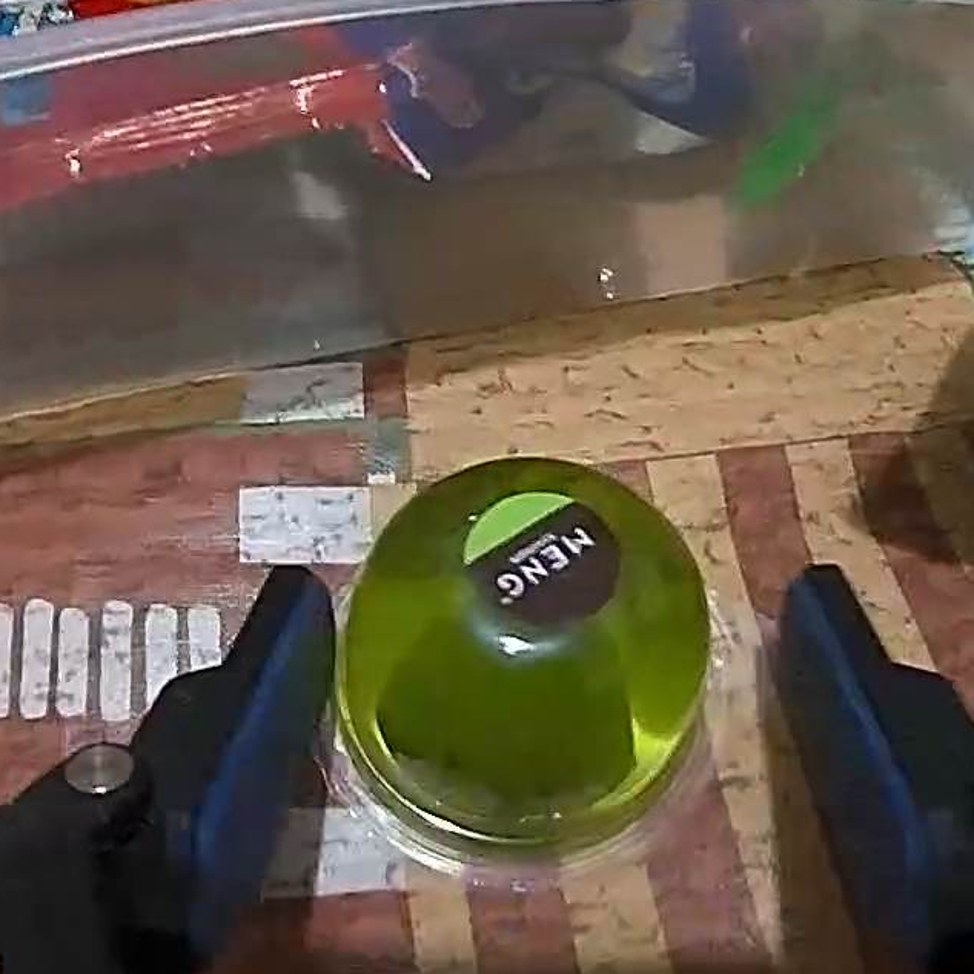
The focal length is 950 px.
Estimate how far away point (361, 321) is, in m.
0.153
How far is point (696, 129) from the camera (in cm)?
14.0
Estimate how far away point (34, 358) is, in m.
0.132
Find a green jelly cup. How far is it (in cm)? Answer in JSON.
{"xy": [523, 678], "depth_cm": 9.5}
